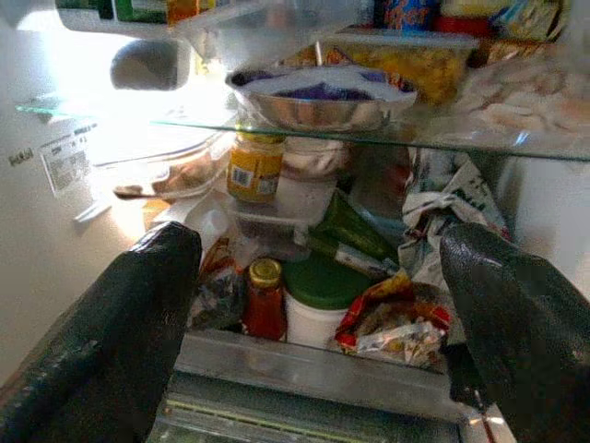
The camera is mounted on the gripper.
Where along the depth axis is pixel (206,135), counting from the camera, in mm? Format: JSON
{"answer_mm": 402}
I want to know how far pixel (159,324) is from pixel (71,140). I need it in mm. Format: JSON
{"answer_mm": 397}
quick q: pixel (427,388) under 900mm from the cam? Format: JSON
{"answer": true}
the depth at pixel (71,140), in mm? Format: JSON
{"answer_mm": 394}
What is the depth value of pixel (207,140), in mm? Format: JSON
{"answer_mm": 400}
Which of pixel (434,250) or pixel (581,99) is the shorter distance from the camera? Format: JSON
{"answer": "pixel (581,99)"}
